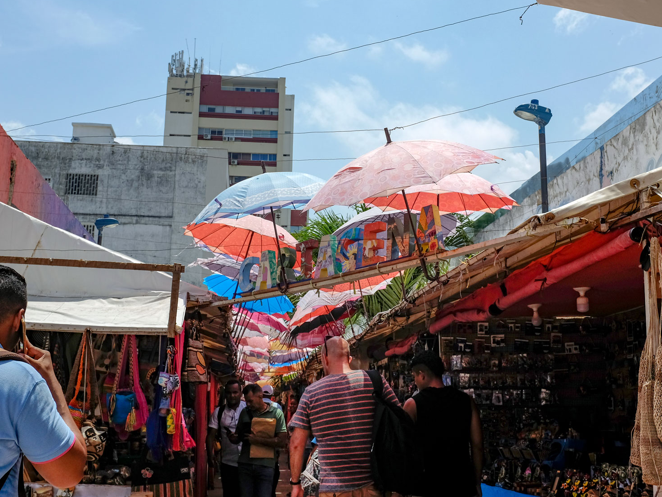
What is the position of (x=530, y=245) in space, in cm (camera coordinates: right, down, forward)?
(144, -3, 534)

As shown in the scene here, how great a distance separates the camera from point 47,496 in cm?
615

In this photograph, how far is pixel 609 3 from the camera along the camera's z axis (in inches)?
138

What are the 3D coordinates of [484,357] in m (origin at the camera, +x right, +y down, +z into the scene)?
(1.77, 1.25, 8.55)

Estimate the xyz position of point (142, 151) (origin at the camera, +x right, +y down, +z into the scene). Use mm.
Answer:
(-7477, -3870, 29121)

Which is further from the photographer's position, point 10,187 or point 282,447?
point 10,187

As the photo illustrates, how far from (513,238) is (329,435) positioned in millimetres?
1827

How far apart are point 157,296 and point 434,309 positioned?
2915mm

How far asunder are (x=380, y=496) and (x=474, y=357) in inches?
147

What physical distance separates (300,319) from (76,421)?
666 cm

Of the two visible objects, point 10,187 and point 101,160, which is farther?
point 101,160

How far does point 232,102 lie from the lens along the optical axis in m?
56.8

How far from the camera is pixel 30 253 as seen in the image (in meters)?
6.96

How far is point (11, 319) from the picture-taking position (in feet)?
8.94

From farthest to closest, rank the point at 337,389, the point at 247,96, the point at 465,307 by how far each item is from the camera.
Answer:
the point at 247,96, the point at 465,307, the point at 337,389

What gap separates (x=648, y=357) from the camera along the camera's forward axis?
3996 millimetres

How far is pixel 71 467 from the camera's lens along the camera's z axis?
2.55 metres

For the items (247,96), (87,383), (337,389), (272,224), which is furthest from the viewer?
(247,96)

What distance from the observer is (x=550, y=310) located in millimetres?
8114

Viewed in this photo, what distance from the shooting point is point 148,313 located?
6.32m

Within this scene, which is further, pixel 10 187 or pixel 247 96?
pixel 247 96

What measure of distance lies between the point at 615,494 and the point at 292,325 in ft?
28.1

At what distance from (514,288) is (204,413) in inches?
296
